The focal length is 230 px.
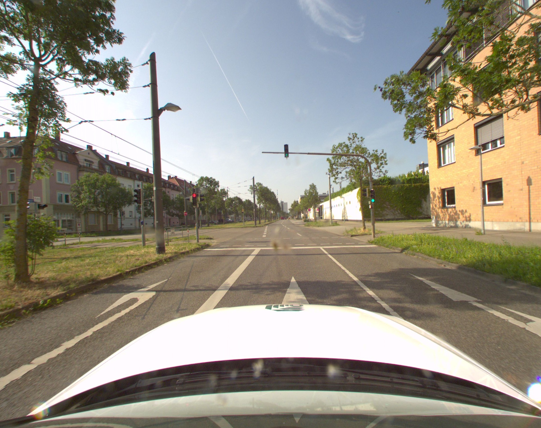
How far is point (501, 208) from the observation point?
509 inches

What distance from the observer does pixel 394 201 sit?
3677 cm

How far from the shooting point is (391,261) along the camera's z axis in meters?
7.42

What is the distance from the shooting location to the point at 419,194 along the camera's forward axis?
36426 mm

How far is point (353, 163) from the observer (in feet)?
57.9

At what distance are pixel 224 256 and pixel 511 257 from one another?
895 centimetres

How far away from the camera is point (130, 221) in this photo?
2259 inches

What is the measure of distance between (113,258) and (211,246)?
4.99 m

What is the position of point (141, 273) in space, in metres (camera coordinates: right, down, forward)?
(-3.62, 1.68, 6.76)

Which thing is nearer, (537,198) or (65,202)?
(537,198)

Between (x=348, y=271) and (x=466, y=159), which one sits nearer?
(x=348, y=271)

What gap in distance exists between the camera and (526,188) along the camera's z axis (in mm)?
11455

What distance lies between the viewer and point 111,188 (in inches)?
1436

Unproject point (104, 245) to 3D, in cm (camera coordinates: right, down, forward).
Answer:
(-1060, 202, 1543)

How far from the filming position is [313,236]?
727 inches

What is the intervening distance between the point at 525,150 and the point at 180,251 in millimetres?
17859

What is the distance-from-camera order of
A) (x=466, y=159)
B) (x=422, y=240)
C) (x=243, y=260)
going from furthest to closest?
(x=466, y=159), (x=422, y=240), (x=243, y=260)

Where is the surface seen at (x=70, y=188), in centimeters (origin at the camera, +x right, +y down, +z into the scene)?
(-3476, -437, 4238)

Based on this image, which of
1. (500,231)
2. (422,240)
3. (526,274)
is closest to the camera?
(526,274)

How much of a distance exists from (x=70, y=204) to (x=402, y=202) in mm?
56528

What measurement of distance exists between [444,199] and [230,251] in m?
17.6

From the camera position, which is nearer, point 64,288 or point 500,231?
point 64,288

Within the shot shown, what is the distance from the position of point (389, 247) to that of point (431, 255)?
2.84m
